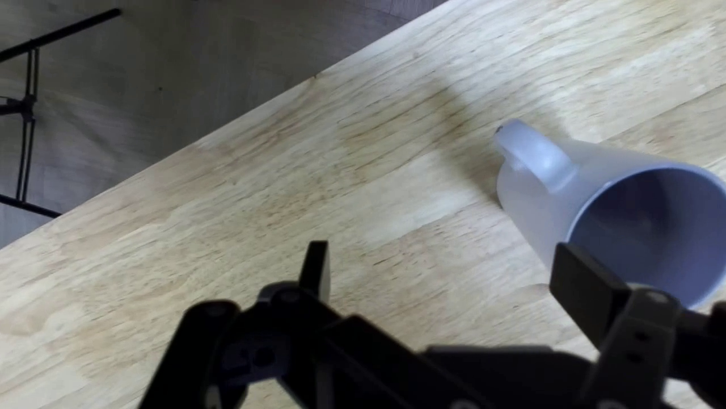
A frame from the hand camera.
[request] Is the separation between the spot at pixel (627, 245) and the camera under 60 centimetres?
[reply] Yes
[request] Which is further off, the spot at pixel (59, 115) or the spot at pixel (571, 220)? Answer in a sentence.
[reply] In this photo, of the spot at pixel (59, 115) and the spot at pixel (571, 220), the more distant one is the spot at pixel (59, 115).
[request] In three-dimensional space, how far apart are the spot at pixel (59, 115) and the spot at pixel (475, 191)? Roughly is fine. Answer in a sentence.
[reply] The real-world distance between the spot at pixel (59, 115) and the spot at pixel (475, 191) is approximately 110 centimetres.
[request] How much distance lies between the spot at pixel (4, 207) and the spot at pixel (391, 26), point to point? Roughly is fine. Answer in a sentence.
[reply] The estimated distance from the spot at pixel (391, 26) to the spot at pixel (4, 207) is 109 centimetres.
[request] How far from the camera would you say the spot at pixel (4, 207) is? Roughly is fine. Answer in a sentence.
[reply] The spot at pixel (4, 207) appears at a camera distance of 109 centimetres.
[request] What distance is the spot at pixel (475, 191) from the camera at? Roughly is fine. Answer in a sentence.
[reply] The photo places the spot at pixel (475, 191) at a depth of 32 centimetres.
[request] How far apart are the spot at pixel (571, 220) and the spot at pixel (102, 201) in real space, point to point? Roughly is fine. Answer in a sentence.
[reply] The spot at pixel (571, 220) and the spot at pixel (102, 201) sit about 33 centimetres from each other.
